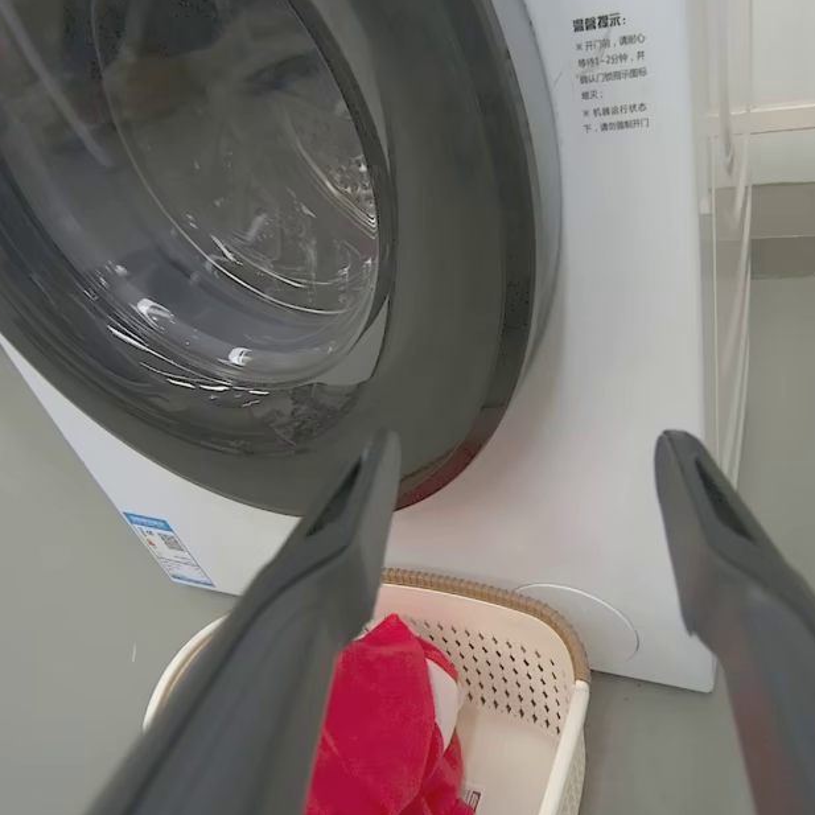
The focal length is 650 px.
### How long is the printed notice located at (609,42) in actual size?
End to end, the printed notice located at (609,42) spans about 4.9 centimeters.

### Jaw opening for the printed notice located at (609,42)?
From the image, the width of the printed notice located at (609,42) is estimated at 3.1 centimeters.

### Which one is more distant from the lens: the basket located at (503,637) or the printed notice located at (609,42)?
Between the basket located at (503,637) and the printed notice located at (609,42), the object deeper in the scene is the basket.

